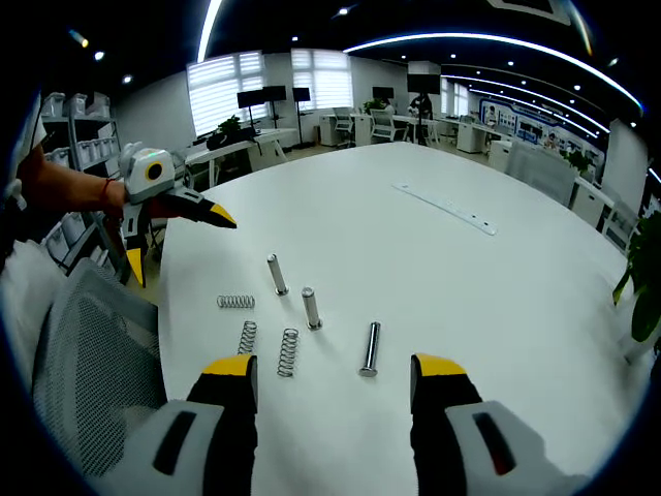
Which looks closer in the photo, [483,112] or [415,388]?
[415,388]

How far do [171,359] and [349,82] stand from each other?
6006 mm

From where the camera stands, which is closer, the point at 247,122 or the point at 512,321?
the point at 512,321

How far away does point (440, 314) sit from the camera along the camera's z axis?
0.771ft

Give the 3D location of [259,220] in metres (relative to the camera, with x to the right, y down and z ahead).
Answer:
(-0.159, -0.076, 0.442)

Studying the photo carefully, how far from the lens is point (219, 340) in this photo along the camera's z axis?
0.224 metres

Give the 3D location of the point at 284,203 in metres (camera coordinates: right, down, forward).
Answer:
(-0.119, -0.126, 0.499)

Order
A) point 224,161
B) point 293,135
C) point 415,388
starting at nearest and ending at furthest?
point 415,388
point 224,161
point 293,135

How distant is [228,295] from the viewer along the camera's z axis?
0.281 metres

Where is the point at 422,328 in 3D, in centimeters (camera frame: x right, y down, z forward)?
(10.1, 8.2, 22.4)

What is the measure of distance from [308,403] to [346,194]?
446 mm

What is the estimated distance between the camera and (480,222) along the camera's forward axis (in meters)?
0.388

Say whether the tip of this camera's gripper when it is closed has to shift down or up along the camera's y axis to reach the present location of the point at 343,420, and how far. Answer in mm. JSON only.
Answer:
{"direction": "down", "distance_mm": 85}

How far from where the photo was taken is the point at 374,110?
3.071 metres

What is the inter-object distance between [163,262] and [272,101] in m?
4.559

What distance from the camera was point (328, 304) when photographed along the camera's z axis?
0.863 feet

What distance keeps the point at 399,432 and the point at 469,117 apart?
677.9 cm

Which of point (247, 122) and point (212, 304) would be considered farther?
point (247, 122)

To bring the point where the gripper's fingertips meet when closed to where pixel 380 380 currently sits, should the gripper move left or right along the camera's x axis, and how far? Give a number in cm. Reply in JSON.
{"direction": "right", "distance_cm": 4.1}

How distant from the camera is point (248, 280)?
0.996 ft

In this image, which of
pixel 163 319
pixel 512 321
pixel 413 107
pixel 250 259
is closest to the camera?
pixel 512 321

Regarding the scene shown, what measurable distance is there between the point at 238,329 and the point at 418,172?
2.203 feet

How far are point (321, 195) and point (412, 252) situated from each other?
279 mm

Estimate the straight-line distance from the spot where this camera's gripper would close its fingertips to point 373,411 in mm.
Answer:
92

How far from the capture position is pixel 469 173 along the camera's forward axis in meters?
0.657

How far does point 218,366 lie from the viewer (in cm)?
8.4

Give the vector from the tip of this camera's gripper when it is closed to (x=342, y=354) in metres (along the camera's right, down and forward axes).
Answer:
(0.004, 0.040, 0.084)
